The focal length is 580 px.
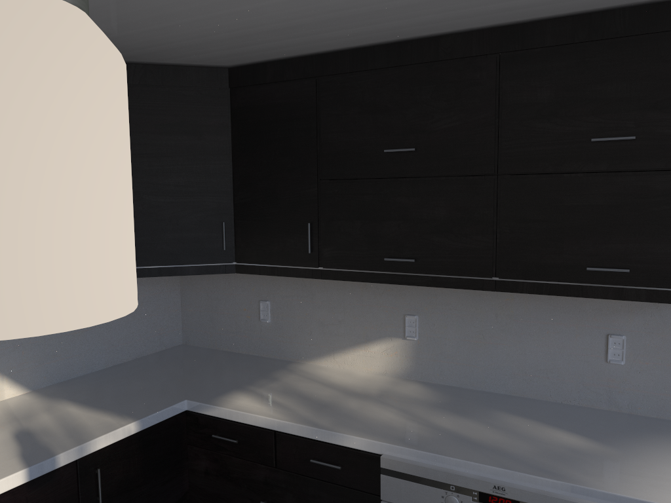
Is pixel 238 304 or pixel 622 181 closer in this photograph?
pixel 622 181

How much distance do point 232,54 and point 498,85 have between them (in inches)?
41.7

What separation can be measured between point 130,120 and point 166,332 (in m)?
1.24

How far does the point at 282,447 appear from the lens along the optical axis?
7.13 ft

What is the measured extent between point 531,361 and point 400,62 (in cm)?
128

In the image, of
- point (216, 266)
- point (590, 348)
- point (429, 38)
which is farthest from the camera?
point (216, 266)

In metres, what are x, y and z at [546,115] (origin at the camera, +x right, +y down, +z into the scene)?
(0.70, -0.48, 1.91)

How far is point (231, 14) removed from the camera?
182 cm

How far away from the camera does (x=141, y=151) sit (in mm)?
2473

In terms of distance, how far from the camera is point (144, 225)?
251cm

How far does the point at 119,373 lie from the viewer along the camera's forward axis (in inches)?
109

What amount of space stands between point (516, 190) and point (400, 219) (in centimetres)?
44

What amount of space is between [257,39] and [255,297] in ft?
4.41

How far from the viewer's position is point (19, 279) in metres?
0.21

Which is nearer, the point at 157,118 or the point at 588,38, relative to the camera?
the point at 588,38

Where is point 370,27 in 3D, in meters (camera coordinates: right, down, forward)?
(0.12, -0.80, 1.98)

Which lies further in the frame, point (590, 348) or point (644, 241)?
point (590, 348)

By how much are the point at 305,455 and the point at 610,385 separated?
118 centimetres

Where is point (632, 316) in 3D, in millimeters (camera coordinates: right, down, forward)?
(1096, 208, 2148)

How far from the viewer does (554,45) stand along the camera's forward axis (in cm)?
188

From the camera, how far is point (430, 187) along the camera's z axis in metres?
2.14

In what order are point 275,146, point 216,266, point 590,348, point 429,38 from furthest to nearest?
point 216,266, point 275,146, point 590,348, point 429,38

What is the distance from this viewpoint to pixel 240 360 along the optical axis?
116 inches
